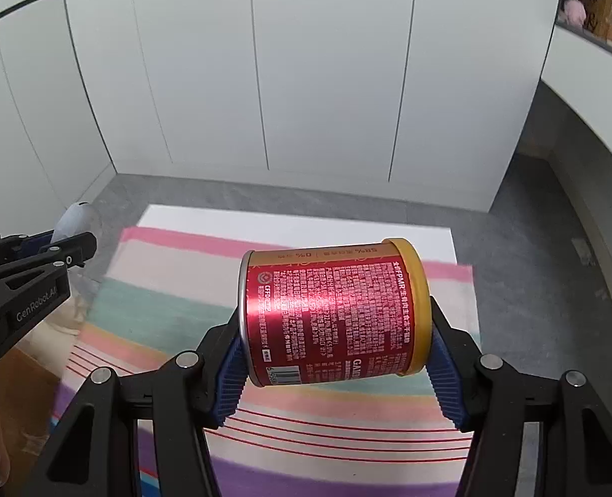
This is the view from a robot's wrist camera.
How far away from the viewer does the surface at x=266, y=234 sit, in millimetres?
477 mm
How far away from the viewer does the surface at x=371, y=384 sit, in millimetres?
326 mm
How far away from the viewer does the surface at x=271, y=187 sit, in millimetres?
1245 mm
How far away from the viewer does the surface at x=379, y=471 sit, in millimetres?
260 mm
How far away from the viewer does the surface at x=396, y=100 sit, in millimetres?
851 mm
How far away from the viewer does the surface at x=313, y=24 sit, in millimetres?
718 mm
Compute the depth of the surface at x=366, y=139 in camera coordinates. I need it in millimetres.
991 mm
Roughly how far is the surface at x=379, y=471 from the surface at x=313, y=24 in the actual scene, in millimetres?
994 mm
